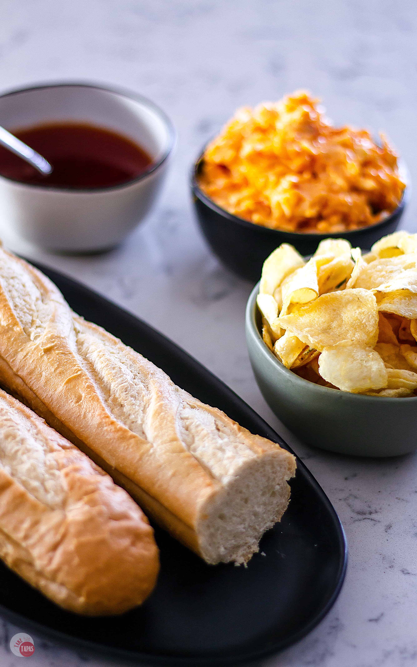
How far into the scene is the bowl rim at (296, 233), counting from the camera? About 555mm.
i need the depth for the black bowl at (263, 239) About 566mm.
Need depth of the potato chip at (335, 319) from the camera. About 476mm.
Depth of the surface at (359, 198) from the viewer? About 571mm.
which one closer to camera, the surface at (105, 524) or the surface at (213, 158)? The surface at (105, 524).
